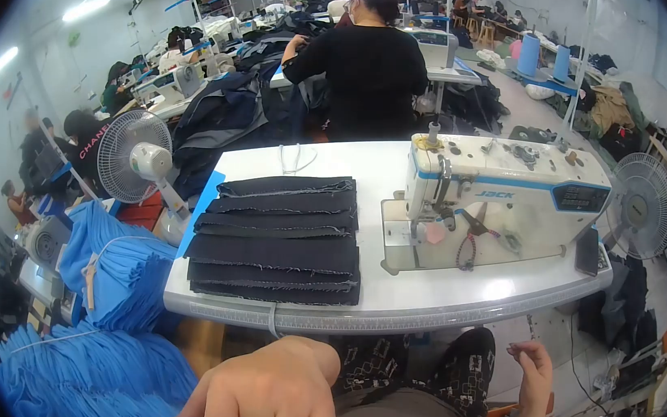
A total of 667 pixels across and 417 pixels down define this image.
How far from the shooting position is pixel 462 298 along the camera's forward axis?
0.407m

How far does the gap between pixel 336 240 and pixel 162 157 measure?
0.616 metres

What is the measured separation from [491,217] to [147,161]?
977 mm

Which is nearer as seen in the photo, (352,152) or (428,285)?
(428,285)

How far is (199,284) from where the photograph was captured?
1.431 feet

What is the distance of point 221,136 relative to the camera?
38.49 inches

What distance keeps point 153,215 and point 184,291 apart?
813 mm

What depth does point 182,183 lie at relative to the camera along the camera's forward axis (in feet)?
3.037

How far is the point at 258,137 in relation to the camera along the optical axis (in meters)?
1.086

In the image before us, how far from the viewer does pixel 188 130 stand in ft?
3.006

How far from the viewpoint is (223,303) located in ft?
1.472

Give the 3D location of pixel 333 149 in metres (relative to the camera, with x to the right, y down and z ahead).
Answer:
(-0.002, -0.173, 0.719)

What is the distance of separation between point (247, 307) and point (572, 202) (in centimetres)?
67.6

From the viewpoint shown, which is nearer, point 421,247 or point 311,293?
point 311,293

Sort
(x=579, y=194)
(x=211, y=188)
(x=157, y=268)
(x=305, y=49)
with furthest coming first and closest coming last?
(x=305, y=49), (x=211, y=188), (x=157, y=268), (x=579, y=194)

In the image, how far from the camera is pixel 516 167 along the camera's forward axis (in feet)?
1.031

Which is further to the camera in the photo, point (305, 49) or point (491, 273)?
point (305, 49)

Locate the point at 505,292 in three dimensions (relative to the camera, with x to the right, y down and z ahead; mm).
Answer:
(343, 167, 393)

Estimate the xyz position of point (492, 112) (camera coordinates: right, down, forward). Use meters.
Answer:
(1.426, -0.878, 1.803)

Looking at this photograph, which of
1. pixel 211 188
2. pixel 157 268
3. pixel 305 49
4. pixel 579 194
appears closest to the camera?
pixel 579 194

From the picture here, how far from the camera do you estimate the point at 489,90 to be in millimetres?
1843

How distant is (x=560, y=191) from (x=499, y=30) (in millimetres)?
4795

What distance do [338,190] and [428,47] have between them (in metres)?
1.112
